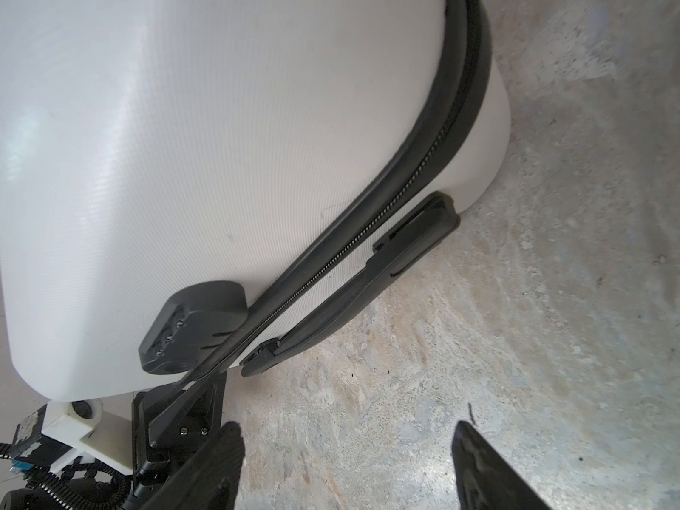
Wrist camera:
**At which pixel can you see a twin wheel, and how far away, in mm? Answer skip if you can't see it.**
skip

**Check whether the camera can see a black combination lock.**
yes

**Order the surface at <10, 60> and the surface at <502, 199> by distance to the camera: which is closest?**
The surface at <10, 60> is closest.

